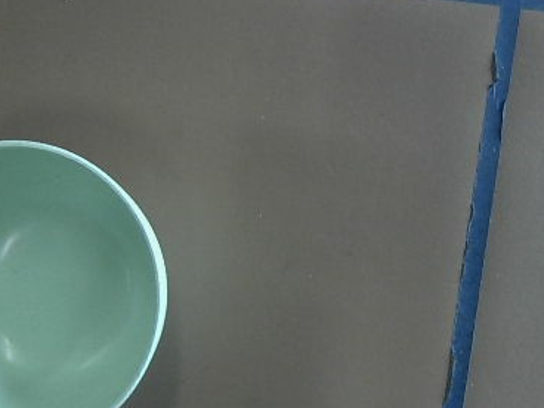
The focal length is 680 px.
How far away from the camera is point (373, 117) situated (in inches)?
13.39

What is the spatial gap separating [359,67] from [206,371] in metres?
0.17

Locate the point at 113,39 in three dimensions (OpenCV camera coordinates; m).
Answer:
(-0.081, -0.084, 0.360)

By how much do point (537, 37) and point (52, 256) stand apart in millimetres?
264

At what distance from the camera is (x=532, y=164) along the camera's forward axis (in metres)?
0.33

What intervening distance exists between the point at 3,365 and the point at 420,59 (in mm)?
255

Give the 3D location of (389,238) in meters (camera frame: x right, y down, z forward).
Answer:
(0.059, 0.017, 0.337)

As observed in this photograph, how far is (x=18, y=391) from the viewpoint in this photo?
0.34 meters

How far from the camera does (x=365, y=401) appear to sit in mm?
336

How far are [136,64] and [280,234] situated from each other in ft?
0.37

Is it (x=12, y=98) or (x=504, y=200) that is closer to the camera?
(x=504, y=200)

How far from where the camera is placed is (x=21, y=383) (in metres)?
0.34

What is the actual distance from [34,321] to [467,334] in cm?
21.5

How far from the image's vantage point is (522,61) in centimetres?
33.1

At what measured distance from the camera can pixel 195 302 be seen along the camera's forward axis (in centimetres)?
35.0

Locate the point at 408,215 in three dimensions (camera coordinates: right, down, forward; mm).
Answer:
(68, 6, 336)

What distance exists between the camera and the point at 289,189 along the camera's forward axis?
0.34m

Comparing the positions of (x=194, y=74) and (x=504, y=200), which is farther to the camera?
(x=194, y=74)

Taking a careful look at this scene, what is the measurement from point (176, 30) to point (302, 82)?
2.75 inches

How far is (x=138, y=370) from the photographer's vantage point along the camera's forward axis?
308 millimetres

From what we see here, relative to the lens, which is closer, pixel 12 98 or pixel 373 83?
pixel 373 83
